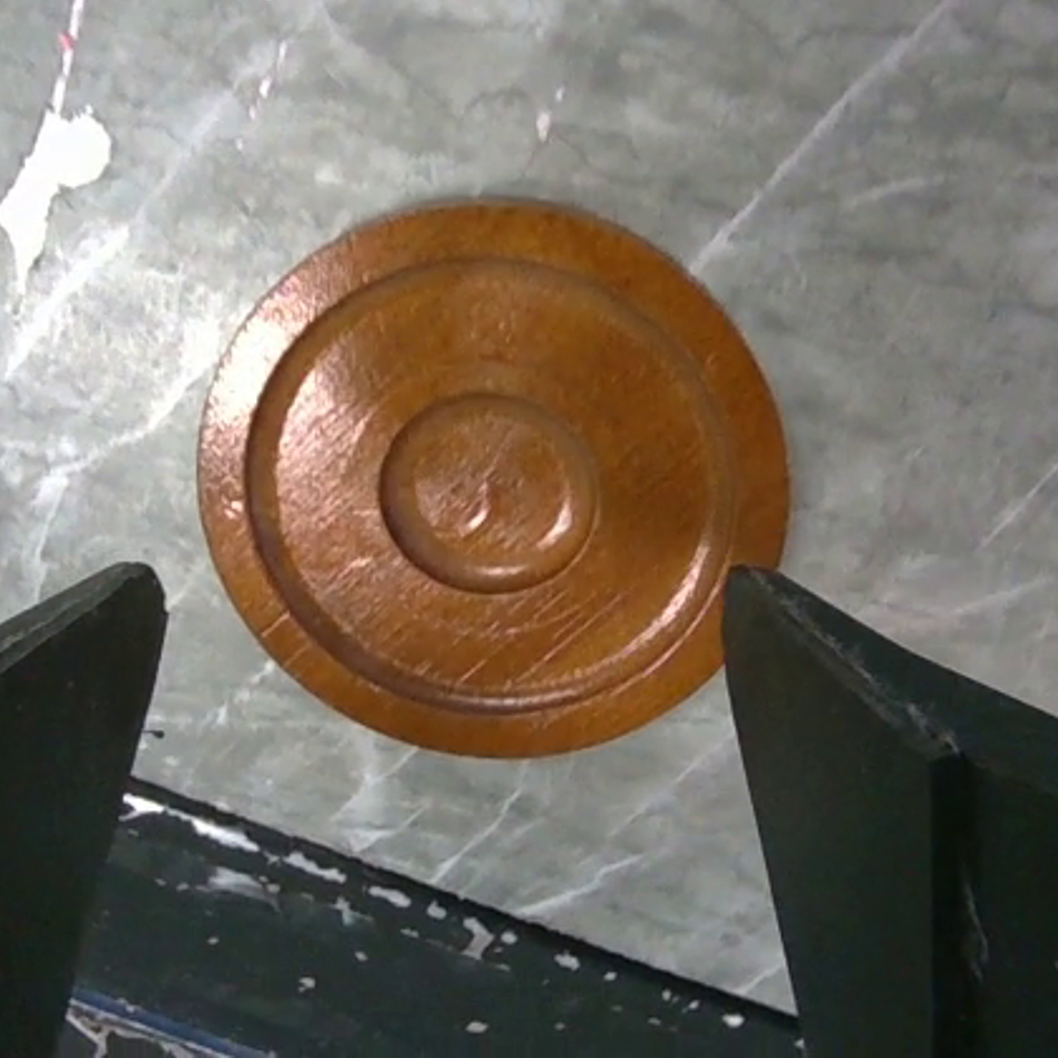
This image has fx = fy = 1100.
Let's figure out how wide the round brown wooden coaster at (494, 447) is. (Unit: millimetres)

111 millimetres.

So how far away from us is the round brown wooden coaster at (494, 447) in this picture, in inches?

8.0 inches.

